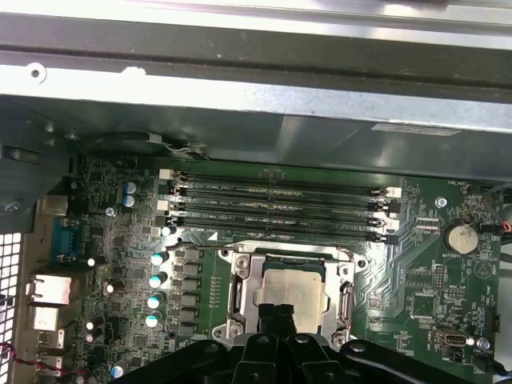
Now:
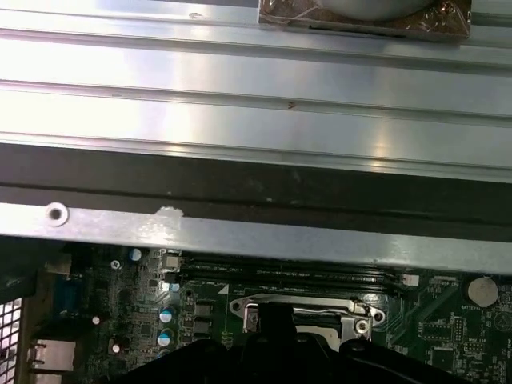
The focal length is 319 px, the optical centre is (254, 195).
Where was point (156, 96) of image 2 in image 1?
hidden
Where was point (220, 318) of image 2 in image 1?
[209, 263]
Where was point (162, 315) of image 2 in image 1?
[153, 258]
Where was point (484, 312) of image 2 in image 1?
[464, 260]
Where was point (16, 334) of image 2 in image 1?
[16, 266]
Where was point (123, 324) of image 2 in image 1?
[117, 268]
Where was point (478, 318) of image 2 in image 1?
[459, 265]
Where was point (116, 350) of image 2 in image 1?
[110, 290]
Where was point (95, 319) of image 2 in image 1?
[90, 261]
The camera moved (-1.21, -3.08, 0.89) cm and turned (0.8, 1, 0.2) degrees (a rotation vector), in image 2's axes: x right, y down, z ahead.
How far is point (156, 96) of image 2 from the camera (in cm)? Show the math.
In image 1: hidden, so can't triangulate
Depth ~ 24.2 cm
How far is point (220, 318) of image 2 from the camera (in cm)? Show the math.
In image 1: (209, 263)
Lens distortion: small
Without the rotation = (209, 263) rotated by (-0.8, -1, -0.2) degrees = (203, 268)
Shift in y = 268 - 318 = -50 px
Pixels from centre = 268 - 195 = 73 px
Depth = (focal length * move down - pixels from centre * move ahead) / shift = (319 * (-3.08) - 73 * 0.89) / (-50) = (-982.52 - 64.97) / (-50) = -1047.49 / (-50) = 20.9 cm
